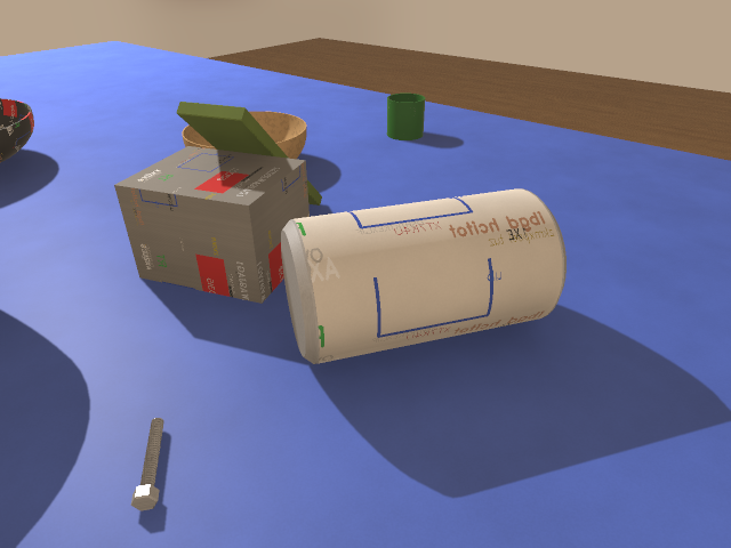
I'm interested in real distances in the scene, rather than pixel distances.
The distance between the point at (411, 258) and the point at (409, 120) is 12.8 in.
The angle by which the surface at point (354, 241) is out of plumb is 65 deg.
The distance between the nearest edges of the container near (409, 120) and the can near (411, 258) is 9.8 in.
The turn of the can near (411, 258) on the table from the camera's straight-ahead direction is 74 deg.
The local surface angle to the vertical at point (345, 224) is 85 deg.
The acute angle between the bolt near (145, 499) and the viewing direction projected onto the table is 11 deg.
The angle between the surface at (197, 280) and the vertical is 0 deg.
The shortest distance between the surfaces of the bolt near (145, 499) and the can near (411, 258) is 2.5 in.
